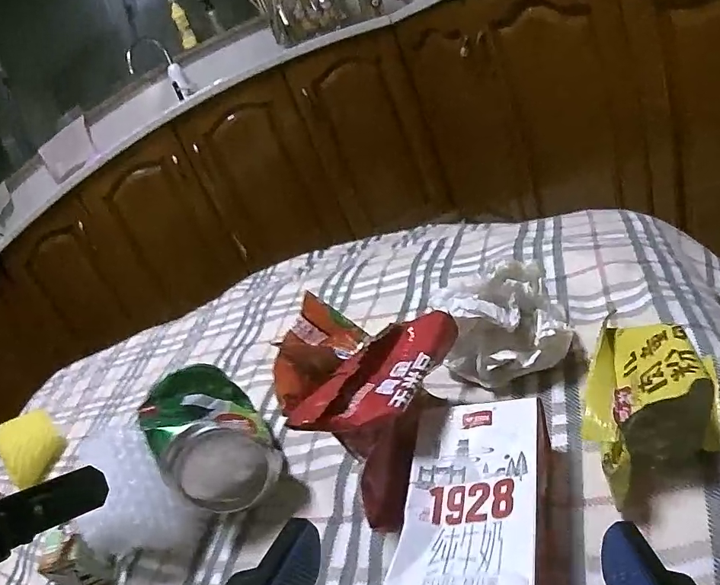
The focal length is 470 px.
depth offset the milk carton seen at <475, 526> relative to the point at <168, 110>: -1.127 meters.
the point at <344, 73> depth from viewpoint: 1.350 meters.
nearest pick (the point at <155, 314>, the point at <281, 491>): The point at <281, 491>.
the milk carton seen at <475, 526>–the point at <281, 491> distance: 0.119 meters.
